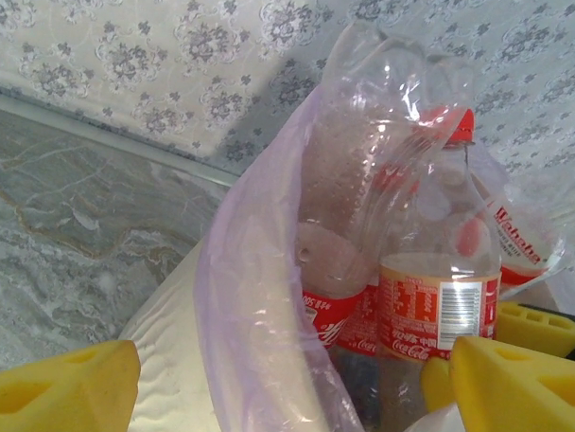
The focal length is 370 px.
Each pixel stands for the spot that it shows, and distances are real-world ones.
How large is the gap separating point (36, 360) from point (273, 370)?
31.3cm

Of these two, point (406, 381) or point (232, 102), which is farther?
point (232, 102)

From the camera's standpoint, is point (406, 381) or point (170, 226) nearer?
point (406, 381)

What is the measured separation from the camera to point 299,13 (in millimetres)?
363

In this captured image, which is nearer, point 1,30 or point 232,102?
point 1,30

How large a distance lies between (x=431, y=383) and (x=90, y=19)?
16.01 inches

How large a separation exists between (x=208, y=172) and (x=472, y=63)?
1.185ft

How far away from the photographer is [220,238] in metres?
0.130

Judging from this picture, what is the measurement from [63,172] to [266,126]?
0.245 meters

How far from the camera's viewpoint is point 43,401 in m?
0.063

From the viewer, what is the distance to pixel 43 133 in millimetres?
403

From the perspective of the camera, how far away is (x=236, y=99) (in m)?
0.449

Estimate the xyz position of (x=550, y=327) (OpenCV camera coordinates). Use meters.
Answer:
(0.146, 0.062, 0.203)

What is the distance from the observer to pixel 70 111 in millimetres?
435

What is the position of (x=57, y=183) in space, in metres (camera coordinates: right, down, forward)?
(-0.242, -0.034, 0.387)

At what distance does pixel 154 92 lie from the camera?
0.429 meters

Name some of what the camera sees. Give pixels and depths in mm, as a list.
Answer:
- liner (254, 314): 112 mm

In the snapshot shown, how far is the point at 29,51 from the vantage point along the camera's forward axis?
0.371m
